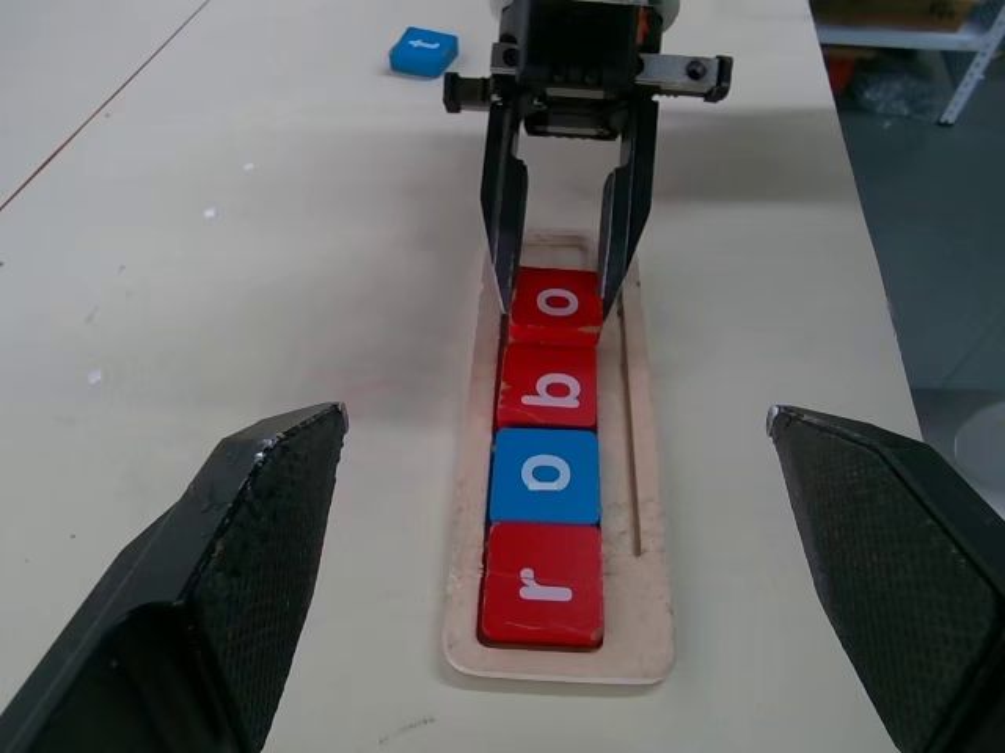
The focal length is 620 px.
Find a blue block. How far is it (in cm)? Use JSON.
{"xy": [424, 49], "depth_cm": 33.4}
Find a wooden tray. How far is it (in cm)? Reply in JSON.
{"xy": [654, 596], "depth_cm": 16.2}
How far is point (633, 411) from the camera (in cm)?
19.7
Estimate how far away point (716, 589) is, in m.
0.17
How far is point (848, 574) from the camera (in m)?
0.08
